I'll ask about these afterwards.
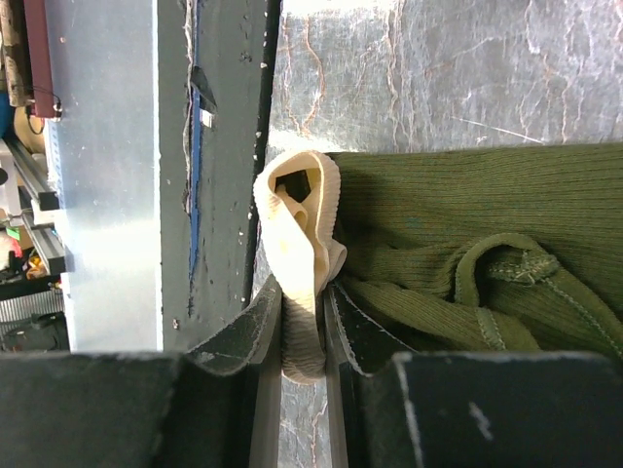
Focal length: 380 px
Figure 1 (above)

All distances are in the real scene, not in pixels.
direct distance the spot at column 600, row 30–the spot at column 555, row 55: 9 mm
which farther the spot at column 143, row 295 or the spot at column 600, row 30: The spot at column 143, row 295
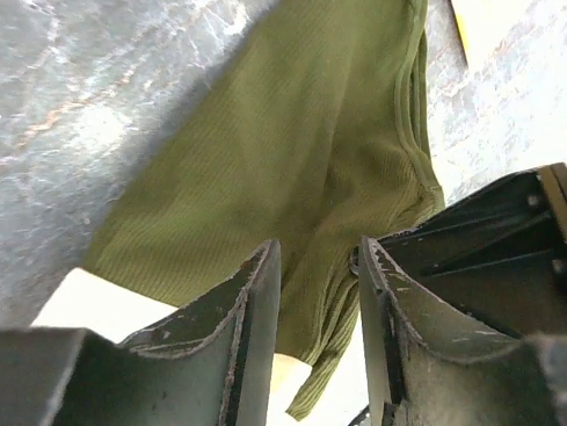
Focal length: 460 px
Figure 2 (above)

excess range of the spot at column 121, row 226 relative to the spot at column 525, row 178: 25 mm
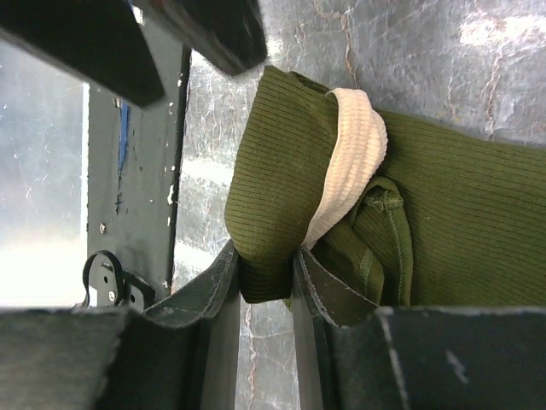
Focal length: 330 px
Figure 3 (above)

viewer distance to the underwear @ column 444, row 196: 117 mm
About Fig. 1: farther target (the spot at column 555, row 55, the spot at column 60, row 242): The spot at column 60, row 242
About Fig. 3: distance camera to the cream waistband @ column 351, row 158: 113 mm
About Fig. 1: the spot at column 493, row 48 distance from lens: 106 mm
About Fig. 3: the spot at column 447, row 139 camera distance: 116 mm
